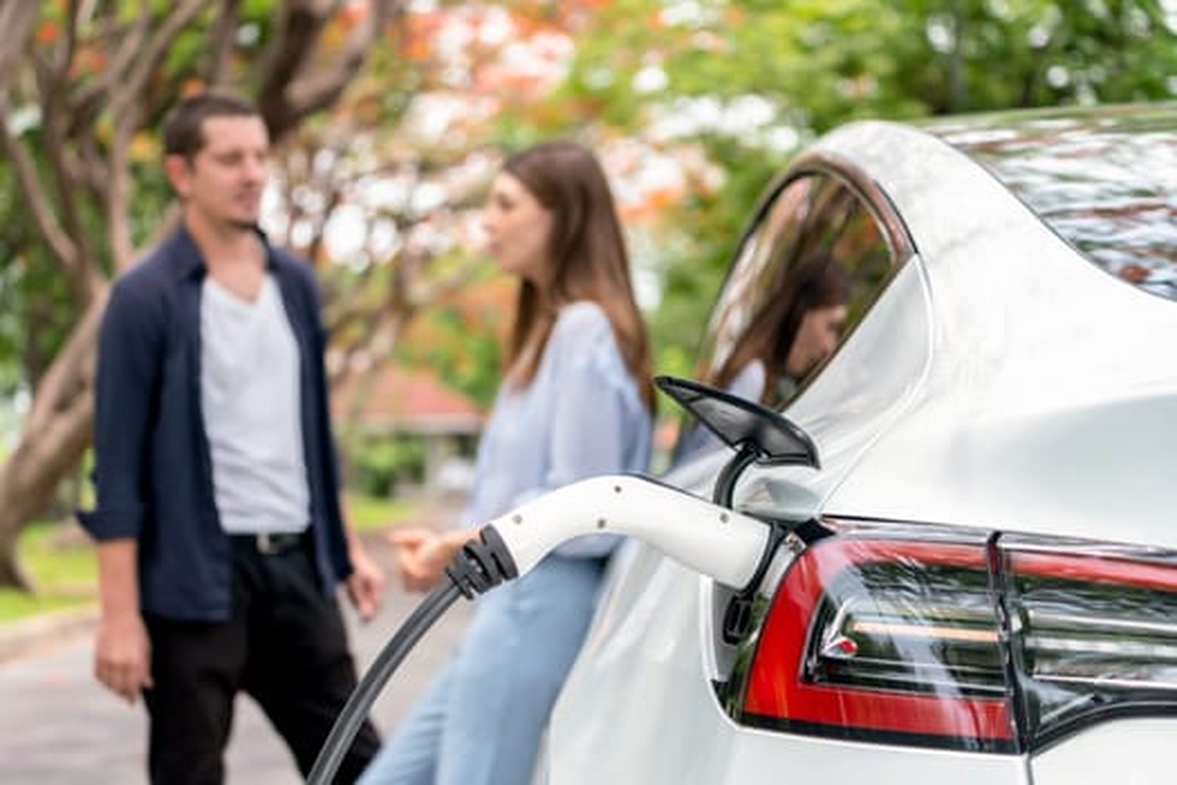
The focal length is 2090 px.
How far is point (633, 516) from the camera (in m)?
1.914
